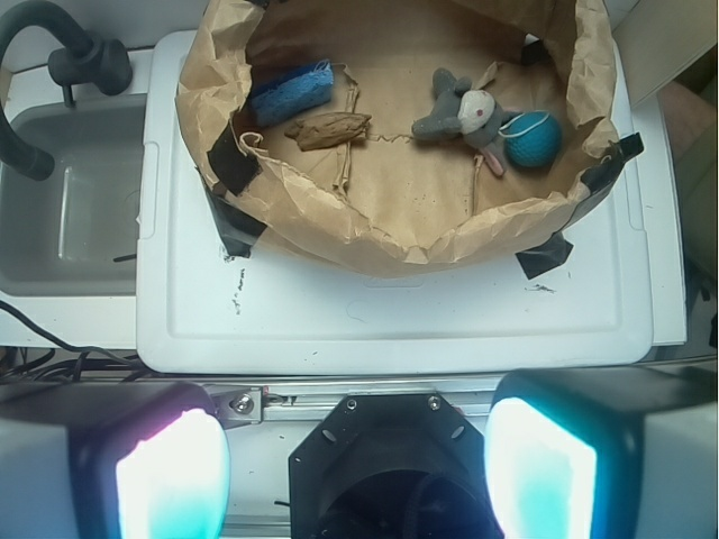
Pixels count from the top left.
### How far into the scene is the grey sink near <67, 215>, counting from the camera, in cm? Tell me briefly.
That's 33.1 cm.

### Taking depth into account, what's the distance between the grey sink near <67, 215> and the point at <642, 283>, in cm? Tell me briefly.
The distance is about 50.2 cm.

### Say the depth of the point at <109, 210>. Measure in cm. Tell me briefly.
I'd say 32.7 cm.

### Is the point at <72, 250> nearer the camera than the point at <642, 283> is?
no

